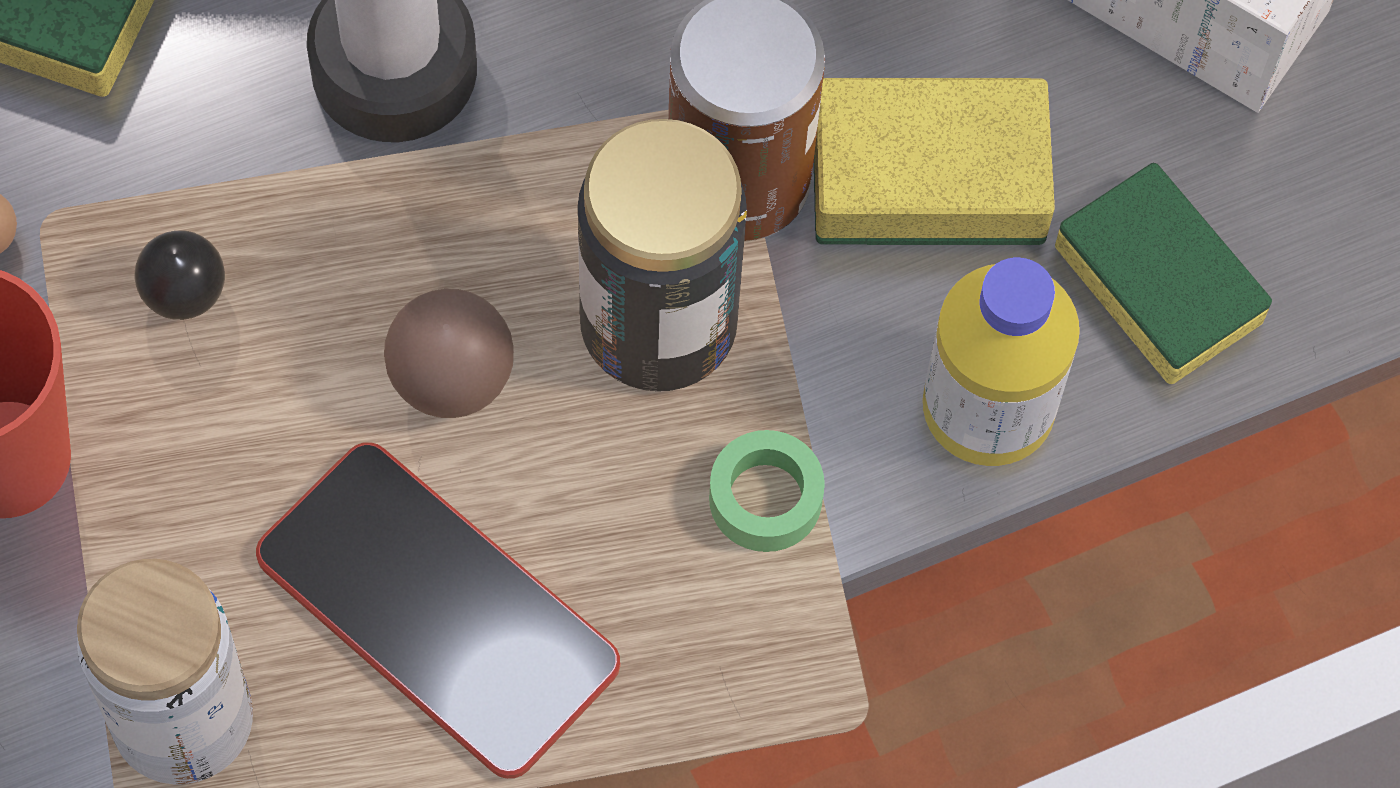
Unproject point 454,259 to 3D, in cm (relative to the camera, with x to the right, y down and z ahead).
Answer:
(-11.1, -6.1, 157.3)

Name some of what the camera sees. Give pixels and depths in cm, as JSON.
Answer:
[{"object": "can", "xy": [753, 98], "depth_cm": 147.1}]

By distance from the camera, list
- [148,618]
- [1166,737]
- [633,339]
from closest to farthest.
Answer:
[1166,737] → [148,618] → [633,339]

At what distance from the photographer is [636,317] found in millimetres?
1473

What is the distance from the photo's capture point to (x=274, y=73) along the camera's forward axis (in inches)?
63.30

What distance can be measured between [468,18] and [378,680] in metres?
0.310

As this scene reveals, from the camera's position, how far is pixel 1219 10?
1559mm

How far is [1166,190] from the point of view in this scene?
61.74 inches

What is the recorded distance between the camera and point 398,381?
1509mm

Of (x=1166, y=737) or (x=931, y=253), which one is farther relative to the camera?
(x=931, y=253)

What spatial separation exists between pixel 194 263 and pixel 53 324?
110 mm

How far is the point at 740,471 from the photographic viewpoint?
153.2 centimetres

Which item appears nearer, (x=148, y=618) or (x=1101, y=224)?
(x=148, y=618)

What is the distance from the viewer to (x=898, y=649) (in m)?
2.455

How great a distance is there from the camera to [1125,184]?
1.569 metres

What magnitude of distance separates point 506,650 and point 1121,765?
0.637m

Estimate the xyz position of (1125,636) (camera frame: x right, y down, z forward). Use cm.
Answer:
(30.1, 17.2, 246.3)

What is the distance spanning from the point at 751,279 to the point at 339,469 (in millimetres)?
206
